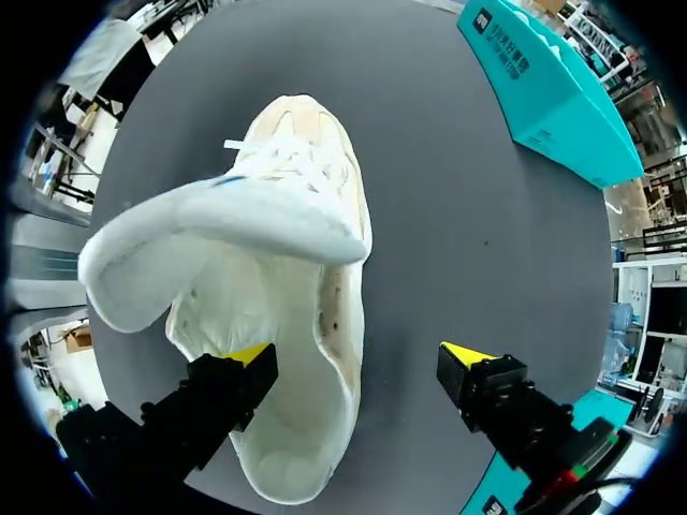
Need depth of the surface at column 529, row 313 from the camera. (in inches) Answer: approximately 8.1 in
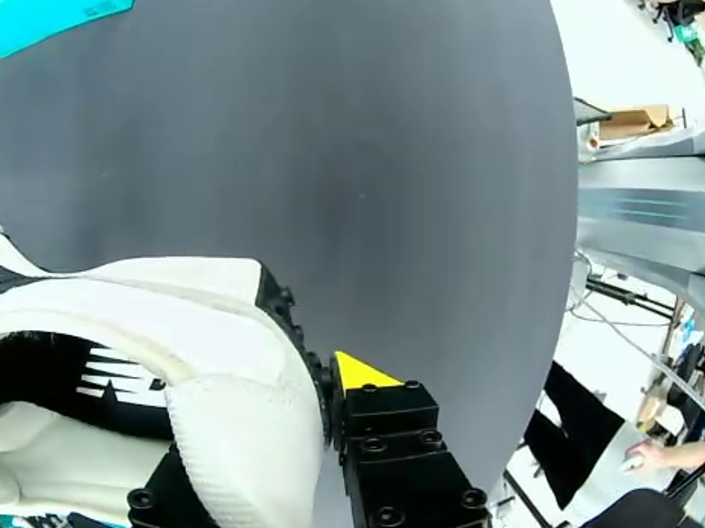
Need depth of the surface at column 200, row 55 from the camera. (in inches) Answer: approximately 10.9 in
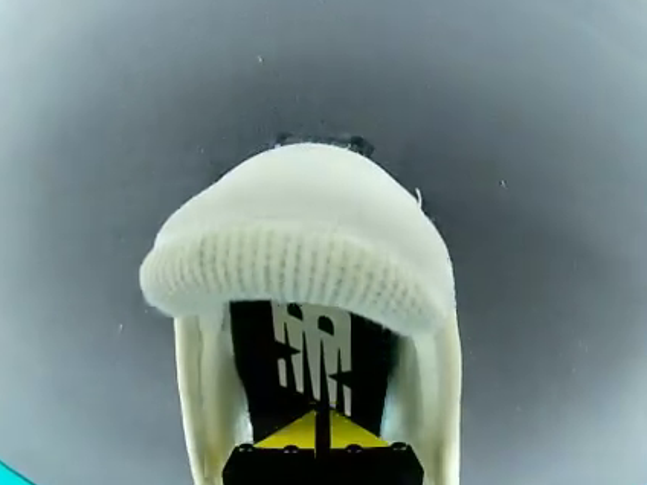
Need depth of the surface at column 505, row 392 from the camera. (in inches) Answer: approximately 6.0 in
